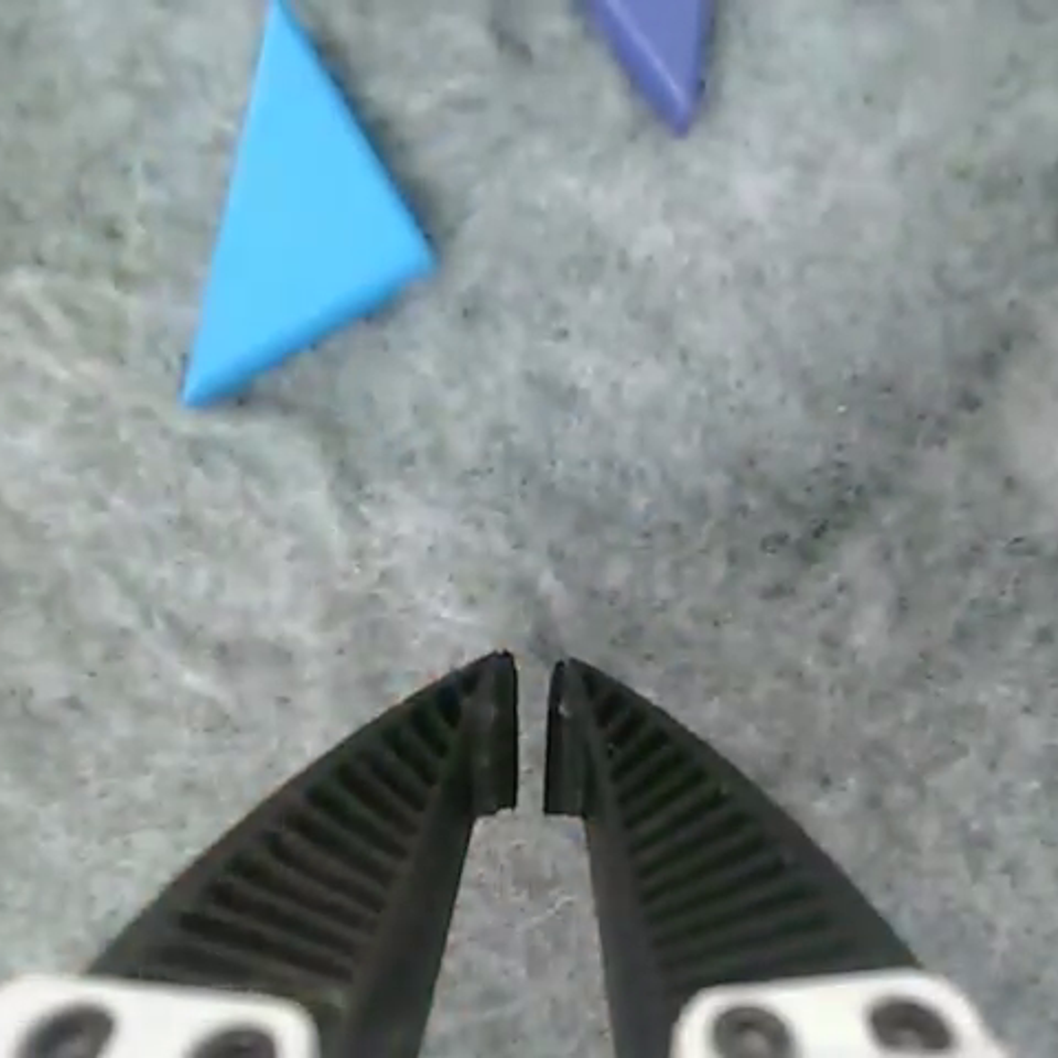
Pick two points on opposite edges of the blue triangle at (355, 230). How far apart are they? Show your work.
Physical size ~ 2.4 cm
Edge pixels: (225, 200), (429, 247)
Size in the image = sqrt((429 - 225)**2 + (247 - 200)**2) = 209 px
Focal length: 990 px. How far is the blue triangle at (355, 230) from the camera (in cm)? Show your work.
Depth = focal length * physical size / size in the image = 990 * 2.4 / 209 = 11.4 cm
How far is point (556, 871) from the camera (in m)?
0.14
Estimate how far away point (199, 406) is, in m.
0.13
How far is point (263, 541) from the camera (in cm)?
13.0
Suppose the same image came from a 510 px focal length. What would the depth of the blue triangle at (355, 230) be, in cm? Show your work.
Depth = focal length * physical size / size in the image = 510 * 2.4 / 209 = 5.9 cm
